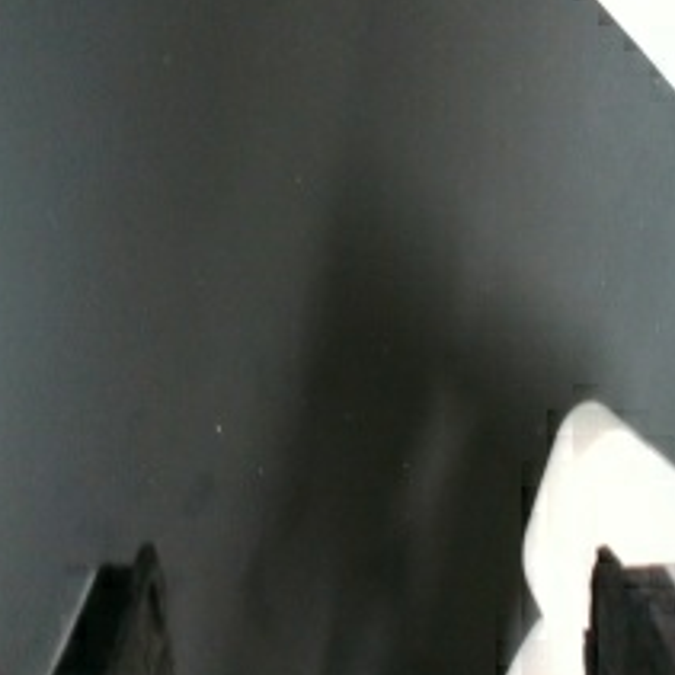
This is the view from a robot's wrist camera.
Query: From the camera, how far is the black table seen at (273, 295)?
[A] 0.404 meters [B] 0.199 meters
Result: B
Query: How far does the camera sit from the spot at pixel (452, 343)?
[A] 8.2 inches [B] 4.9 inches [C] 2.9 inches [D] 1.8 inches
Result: A
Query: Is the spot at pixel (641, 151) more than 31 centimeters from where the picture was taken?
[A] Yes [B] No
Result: B
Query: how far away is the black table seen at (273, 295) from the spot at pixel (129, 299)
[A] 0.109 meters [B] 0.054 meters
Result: B
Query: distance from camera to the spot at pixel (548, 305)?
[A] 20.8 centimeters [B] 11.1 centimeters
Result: A
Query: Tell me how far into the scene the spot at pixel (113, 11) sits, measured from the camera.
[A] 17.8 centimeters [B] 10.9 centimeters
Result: A
